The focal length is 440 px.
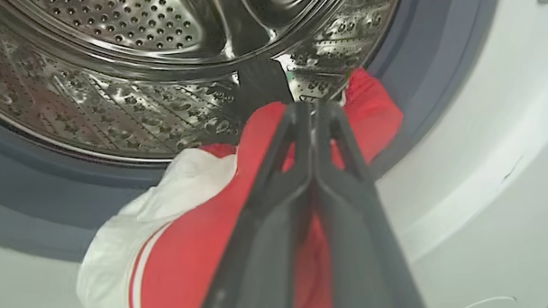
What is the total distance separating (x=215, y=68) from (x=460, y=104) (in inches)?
17.42

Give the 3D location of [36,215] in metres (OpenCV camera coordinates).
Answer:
(-0.137, 0.035, 0.279)

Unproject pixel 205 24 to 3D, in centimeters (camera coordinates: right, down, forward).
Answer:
(-9.7, -18.2, 62.1)

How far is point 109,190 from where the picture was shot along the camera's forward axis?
334 mm

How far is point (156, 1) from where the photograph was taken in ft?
1.931

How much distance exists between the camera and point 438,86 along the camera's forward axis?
0.259m

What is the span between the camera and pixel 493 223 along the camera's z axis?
13.59 inches

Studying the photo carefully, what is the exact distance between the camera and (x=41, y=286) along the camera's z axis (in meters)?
0.322

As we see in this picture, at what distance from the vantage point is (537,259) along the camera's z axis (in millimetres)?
412

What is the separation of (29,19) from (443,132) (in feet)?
1.782

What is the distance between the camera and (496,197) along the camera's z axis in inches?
12.58

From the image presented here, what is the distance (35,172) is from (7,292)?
0.261 ft

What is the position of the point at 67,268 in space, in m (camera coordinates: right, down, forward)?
(-0.133, 0.073, 0.313)

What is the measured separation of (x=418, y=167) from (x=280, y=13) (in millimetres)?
390

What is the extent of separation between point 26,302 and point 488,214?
332 millimetres

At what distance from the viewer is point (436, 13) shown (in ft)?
0.787

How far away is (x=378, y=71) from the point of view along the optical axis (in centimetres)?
31.0

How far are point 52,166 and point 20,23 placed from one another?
34.0cm
